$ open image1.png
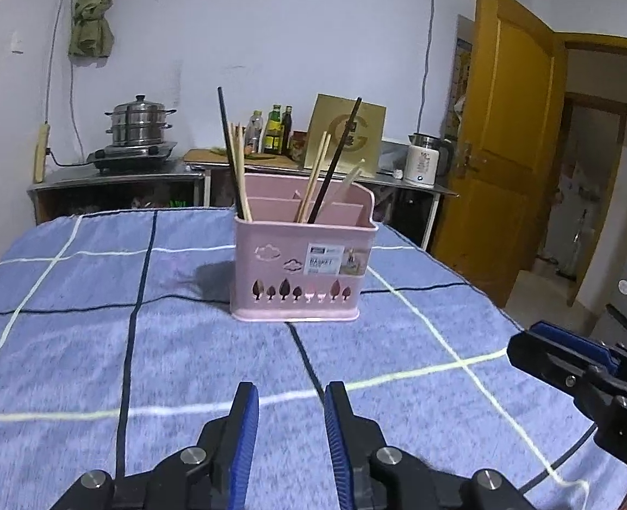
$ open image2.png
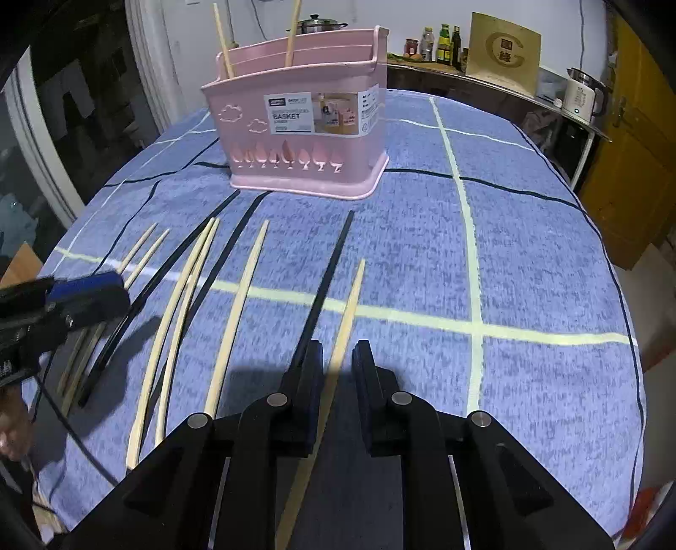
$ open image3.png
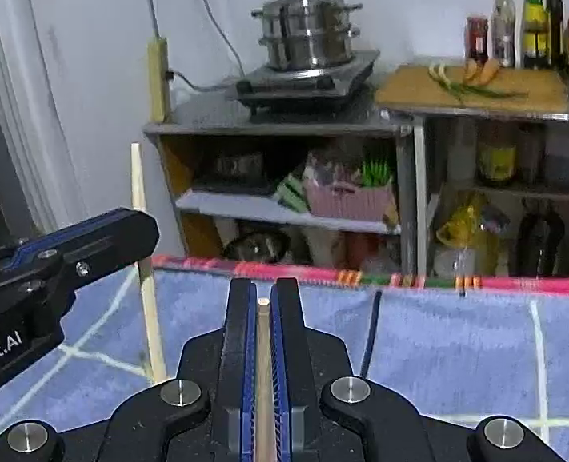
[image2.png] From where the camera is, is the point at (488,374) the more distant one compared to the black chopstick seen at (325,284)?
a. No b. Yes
a
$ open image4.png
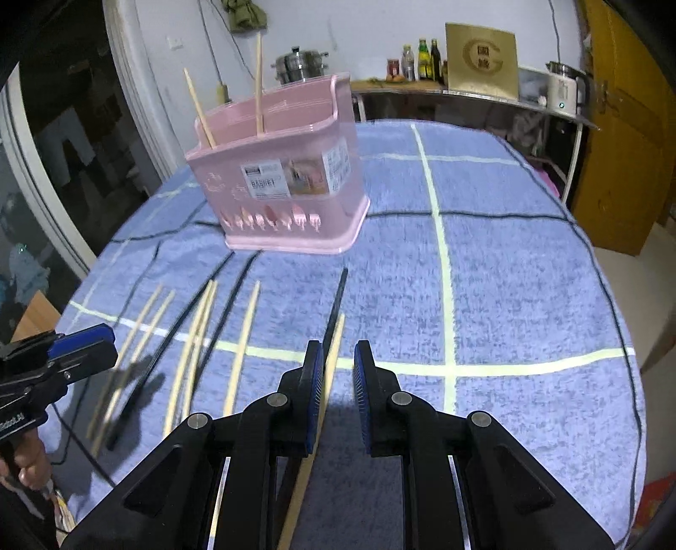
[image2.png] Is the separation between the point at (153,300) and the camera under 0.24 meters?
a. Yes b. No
a
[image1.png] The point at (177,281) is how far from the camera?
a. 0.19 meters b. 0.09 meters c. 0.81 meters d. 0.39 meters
d
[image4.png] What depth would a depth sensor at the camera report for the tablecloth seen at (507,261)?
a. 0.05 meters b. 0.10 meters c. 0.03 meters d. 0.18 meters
d
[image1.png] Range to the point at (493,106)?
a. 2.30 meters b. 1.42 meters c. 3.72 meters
b
